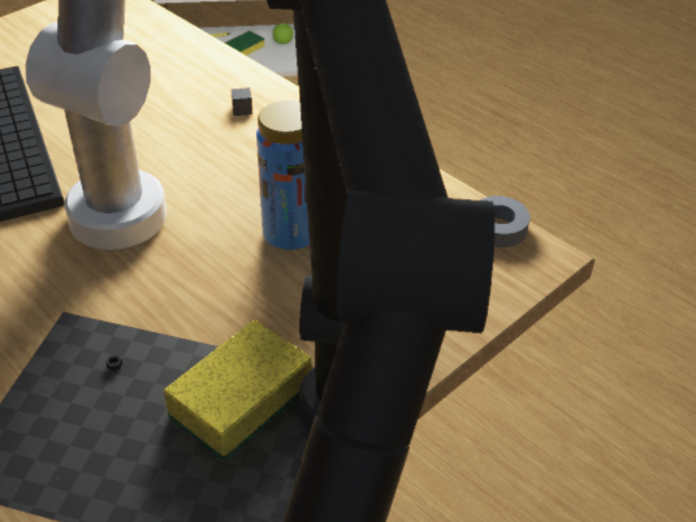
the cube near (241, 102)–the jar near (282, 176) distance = 274mm
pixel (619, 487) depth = 1635mm
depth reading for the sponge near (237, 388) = 776mm
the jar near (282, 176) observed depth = 887mm
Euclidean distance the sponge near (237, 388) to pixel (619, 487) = 1071mm
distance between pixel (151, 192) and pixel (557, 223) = 1375mm
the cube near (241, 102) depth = 1127mm
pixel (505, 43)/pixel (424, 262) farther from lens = pixel (505, 43)
